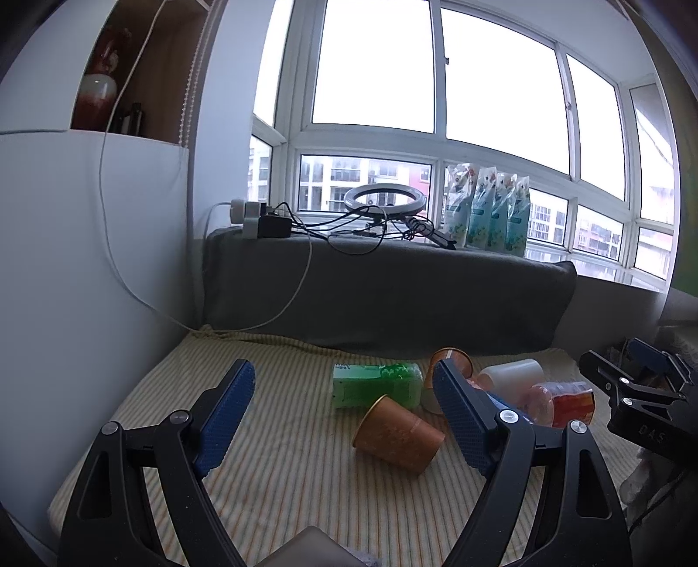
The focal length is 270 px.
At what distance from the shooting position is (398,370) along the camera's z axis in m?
0.330

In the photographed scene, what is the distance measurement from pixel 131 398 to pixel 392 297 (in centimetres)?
47.7

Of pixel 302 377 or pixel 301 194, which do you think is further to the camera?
pixel 301 194

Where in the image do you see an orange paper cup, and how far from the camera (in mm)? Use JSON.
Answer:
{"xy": [399, 434], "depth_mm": 238}

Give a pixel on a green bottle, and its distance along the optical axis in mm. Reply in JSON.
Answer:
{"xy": [378, 384], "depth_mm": 316}

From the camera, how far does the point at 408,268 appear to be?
1.560 ft

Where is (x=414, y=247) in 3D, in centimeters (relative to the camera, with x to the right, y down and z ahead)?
(12.7, -7.6, 47.2)

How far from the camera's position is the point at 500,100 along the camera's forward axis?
0.970 m

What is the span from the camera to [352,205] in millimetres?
743

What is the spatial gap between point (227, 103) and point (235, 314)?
1.729 ft

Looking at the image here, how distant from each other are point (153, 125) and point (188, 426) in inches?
24.79

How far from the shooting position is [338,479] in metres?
0.229

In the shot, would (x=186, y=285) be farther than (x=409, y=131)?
No

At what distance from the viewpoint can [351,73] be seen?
38.85 inches

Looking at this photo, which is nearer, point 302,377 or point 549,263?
point 302,377

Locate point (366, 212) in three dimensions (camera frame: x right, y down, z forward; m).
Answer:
(0.060, -0.207, 0.697)

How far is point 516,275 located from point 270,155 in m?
1.057

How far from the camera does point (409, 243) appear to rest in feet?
1.602

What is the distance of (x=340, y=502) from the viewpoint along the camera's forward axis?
0.659ft
